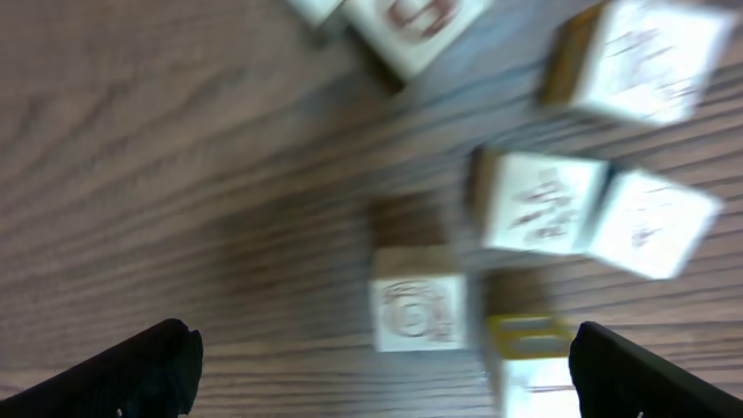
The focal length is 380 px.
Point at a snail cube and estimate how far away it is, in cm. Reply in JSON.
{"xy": [419, 283], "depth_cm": 12.6}
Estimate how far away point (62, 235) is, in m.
0.163
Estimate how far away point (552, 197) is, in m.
0.115
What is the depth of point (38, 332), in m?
0.178
